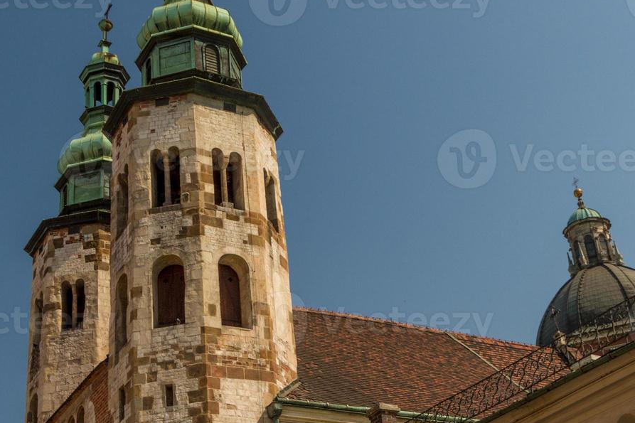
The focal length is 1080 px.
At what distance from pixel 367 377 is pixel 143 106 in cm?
1000

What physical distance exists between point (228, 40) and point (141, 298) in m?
9.32

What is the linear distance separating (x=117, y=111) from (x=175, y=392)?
941cm

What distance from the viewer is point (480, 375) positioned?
33614mm

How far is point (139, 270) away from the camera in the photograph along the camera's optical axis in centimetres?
2860

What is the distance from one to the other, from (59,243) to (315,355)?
494 inches

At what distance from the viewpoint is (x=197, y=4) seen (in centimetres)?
3352

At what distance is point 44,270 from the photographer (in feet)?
127

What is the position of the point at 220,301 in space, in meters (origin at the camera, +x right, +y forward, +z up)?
(-2.55, 28.19, -2.34)

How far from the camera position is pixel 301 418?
27.1 metres

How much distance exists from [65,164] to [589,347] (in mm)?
20743

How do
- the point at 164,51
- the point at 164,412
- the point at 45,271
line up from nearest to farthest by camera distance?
the point at 164,412 → the point at 164,51 → the point at 45,271

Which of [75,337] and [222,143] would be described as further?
[75,337]

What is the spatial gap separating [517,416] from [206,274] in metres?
13.5

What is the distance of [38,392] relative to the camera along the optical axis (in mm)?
36521

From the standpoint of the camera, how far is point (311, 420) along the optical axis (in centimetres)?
2716

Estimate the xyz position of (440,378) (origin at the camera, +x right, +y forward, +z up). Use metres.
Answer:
(3.65, 32.04, -4.96)

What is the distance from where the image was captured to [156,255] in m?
28.7

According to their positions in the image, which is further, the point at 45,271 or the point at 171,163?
the point at 45,271

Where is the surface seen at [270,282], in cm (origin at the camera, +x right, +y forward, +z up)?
(-127, 2925, -193)

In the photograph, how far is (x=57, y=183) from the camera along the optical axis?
41075 millimetres

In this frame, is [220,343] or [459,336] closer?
[220,343]

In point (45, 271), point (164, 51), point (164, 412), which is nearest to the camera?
point (164, 412)
